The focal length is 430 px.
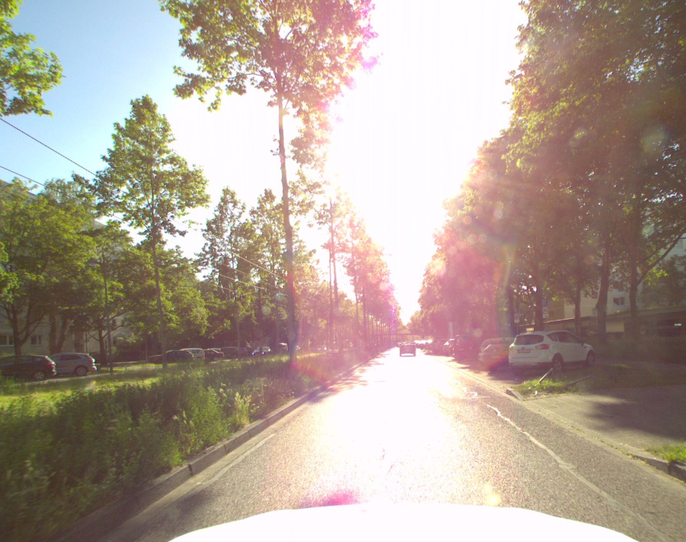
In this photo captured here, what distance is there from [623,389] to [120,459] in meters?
10.6

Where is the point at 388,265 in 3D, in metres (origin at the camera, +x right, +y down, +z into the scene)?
(7.02, -0.73, 65.43)

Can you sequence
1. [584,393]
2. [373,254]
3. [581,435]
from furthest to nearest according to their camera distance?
[373,254]
[584,393]
[581,435]

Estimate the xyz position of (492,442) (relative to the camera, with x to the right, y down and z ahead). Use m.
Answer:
(2.29, 2.56, 6.10)

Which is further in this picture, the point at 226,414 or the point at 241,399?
the point at 241,399

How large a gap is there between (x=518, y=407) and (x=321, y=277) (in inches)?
2844

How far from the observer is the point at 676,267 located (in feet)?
191

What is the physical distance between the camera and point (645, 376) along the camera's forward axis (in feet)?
37.0

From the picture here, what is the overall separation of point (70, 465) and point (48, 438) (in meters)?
0.51

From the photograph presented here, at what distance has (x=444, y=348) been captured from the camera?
3969 centimetres

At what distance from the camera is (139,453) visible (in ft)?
15.8

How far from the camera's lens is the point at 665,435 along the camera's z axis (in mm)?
5618

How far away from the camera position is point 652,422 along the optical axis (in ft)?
21.0

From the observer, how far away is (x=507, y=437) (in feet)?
20.5

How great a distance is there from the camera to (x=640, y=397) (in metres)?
8.49

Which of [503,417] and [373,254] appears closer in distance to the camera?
[503,417]

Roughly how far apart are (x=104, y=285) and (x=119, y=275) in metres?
10.3

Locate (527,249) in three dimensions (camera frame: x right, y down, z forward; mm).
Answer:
(14192, -1613, 32385)

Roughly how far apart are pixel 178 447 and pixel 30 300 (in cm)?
4033

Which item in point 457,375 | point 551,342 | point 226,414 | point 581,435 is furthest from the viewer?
point 457,375

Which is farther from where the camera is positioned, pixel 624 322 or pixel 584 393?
pixel 624 322

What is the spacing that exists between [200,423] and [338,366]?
15.0m

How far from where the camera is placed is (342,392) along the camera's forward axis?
42.5 feet
